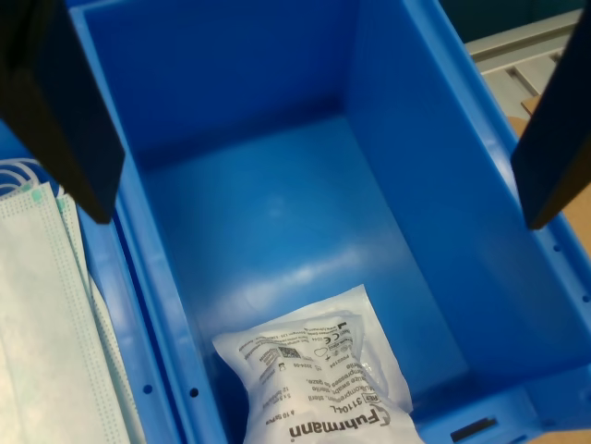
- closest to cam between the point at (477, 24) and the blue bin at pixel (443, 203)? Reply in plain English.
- Comparing how far the point at (477, 24) and the blue bin at pixel (443, 203) are from the camera, the nearer is the blue bin at pixel (443, 203).
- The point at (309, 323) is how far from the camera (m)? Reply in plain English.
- The point at (309, 323) is at a depth of 0.290 m.
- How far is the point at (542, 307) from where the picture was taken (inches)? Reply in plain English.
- The camera is separated from the point at (542, 307) by 8.9 in.
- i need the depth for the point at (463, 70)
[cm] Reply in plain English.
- The depth of the point at (463, 70) is 24.2 cm.
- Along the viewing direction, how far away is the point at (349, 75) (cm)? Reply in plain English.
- From the lens, the point at (349, 75) is about 34.3 cm away.
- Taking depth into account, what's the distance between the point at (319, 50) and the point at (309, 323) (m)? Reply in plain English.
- The straight-line distance between the point at (319, 50) and the point at (309, 323) is 0.151 m.
